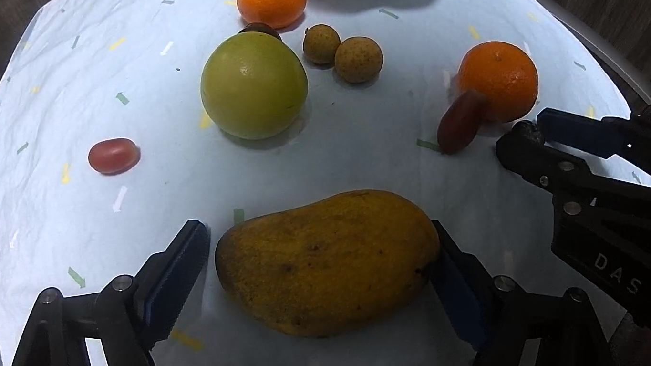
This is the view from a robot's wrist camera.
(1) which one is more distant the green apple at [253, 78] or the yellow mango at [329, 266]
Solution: green apple
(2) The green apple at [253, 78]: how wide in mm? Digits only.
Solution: 44
